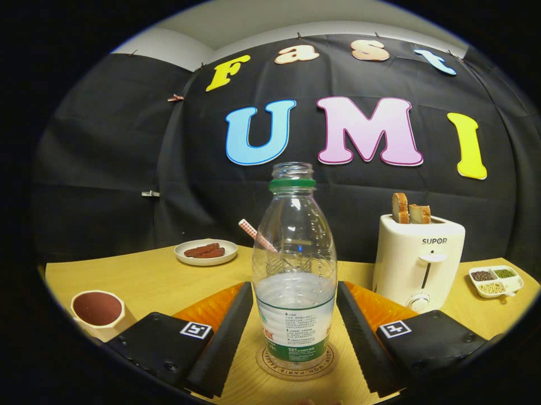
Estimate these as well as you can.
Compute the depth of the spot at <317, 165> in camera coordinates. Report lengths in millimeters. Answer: Looks like 599 mm.
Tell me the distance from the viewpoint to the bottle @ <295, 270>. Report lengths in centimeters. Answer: 10.6 cm.
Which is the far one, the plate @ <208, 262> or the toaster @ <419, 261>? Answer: It would be the plate.
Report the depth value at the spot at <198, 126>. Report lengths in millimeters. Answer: Close to 920 mm.
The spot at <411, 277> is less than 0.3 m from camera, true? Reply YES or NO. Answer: YES.
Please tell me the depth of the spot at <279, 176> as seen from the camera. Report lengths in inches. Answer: The spot at <279, 176> sits about 4.9 in away.
